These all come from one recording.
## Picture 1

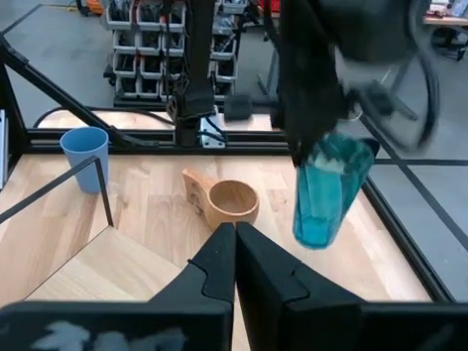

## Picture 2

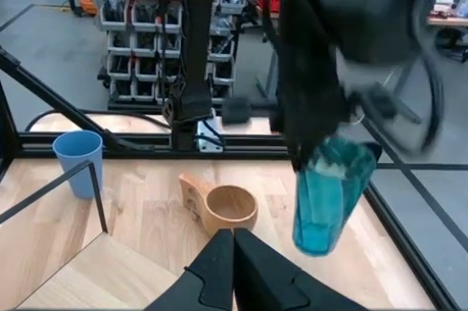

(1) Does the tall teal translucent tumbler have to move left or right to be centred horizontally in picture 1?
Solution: left
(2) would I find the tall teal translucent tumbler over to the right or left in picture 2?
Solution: right
